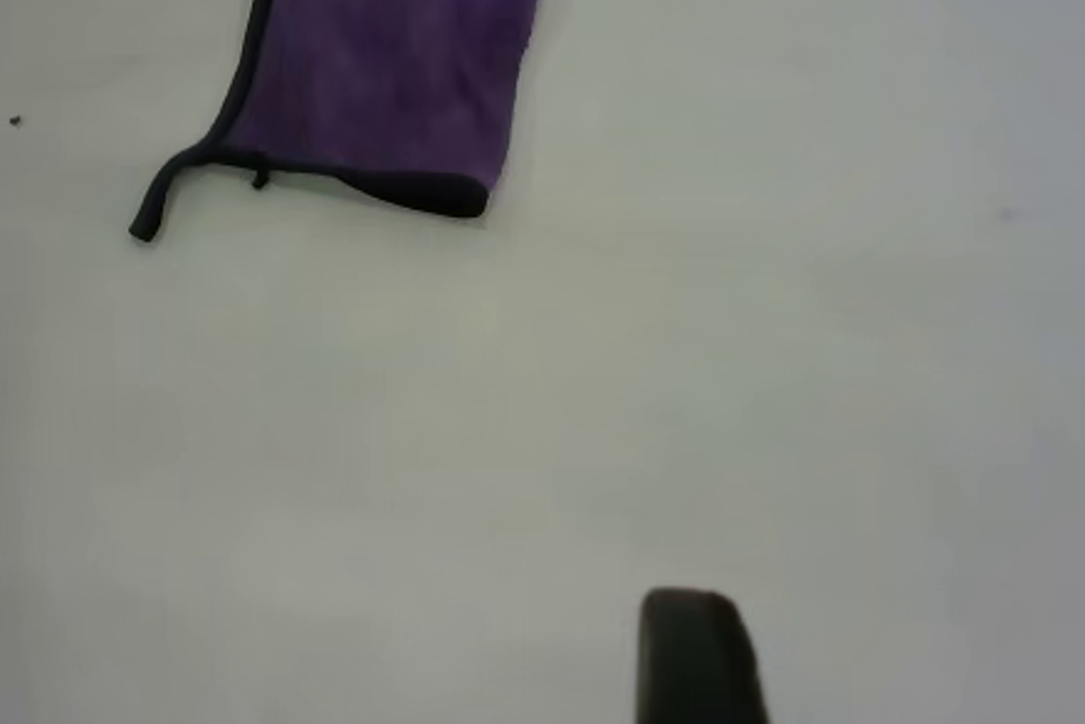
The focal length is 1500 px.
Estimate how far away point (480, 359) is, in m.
0.522
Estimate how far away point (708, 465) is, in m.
0.504
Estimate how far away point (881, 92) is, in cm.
58.7
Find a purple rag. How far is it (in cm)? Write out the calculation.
Pixel: (394, 16)
Edge pixels: (237, 67), (508, 133)
Apparent span = sqrt((508 - 237)^2 + (133 - 67)^2) = 279 px
Physical span: about 10.7 cm
Depth = focal length * physical span / apparent span = 1500 * 10.7 / 279 = 57.5 cm
